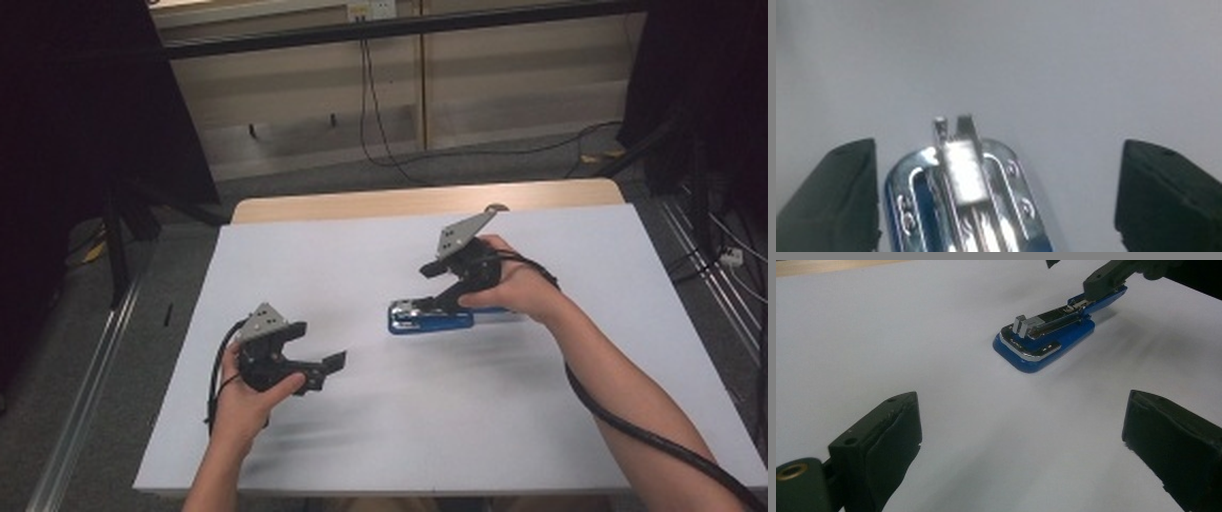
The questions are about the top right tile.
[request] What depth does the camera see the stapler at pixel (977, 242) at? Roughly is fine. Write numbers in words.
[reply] Fourteen centimetres
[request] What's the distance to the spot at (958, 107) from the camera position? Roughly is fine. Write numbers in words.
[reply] Twenty-one centimetres
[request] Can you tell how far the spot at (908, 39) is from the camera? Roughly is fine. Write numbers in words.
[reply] Twenty-three centimetres
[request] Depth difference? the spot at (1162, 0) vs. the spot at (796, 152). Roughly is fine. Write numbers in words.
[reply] Nine centimetres
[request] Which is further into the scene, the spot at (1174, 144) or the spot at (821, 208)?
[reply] The spot at (1174, 144)
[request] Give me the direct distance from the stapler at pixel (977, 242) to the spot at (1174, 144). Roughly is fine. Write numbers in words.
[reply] Eleven centimetres
